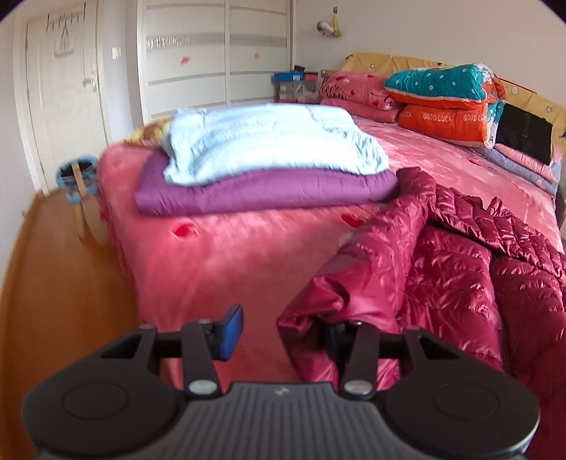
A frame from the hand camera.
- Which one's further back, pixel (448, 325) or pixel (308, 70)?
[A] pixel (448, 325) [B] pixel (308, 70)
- B
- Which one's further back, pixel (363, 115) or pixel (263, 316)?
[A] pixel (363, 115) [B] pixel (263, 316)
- A
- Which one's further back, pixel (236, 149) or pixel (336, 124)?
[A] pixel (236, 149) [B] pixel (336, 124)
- B
